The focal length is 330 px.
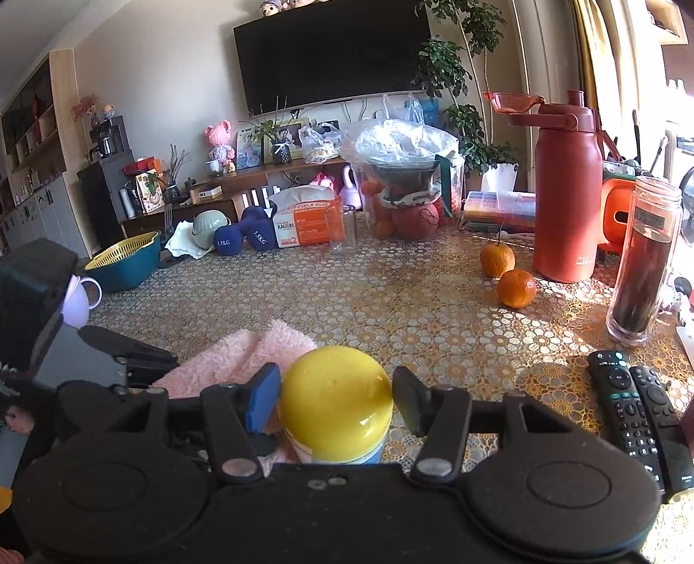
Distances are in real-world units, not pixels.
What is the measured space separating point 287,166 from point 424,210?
1.473 m

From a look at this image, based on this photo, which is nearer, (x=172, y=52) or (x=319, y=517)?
(x=319, y=517)

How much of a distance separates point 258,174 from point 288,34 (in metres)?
0.925

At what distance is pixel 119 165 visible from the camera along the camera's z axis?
84.49 inches

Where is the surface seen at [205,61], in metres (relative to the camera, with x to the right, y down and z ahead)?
(-0.988, -1.582, 1.802)

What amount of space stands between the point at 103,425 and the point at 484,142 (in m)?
1.948

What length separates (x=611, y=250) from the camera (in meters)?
0.407

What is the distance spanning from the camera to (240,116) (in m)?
1.978

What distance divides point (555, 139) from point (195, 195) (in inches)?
83.50

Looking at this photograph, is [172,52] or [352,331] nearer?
[352,331]

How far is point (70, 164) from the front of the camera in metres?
2.170

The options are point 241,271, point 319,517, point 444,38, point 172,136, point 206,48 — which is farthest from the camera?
point 172,136

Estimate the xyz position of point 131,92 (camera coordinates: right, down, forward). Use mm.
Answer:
(-1778, -1616, 1976)

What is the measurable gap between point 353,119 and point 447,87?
630mm

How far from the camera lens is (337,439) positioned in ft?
0.394

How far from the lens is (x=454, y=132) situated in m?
1.659

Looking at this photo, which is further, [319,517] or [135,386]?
[135,386]

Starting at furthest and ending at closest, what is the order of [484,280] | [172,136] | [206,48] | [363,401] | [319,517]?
[172,136], [206,48], [484,280], [363,401], [319,517]

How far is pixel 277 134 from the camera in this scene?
6.330 ft

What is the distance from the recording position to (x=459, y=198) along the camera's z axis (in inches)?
20.92

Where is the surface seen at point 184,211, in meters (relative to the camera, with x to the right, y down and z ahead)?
(-1.108, -0.491, 2.035)

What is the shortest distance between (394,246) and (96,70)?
3.295 metres

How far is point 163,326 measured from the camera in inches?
17.29
